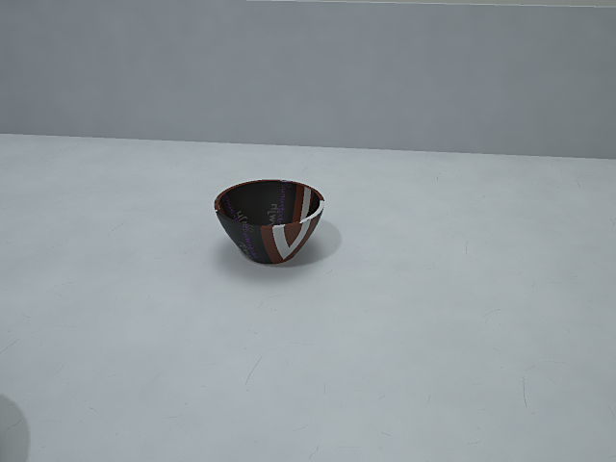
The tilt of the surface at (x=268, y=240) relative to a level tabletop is 69°.
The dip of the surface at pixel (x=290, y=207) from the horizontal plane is 64°.
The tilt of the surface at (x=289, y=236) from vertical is 19°.
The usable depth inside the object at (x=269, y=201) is 1.8 inches.
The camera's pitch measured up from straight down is 60°.
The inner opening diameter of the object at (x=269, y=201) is 3.3 inches.
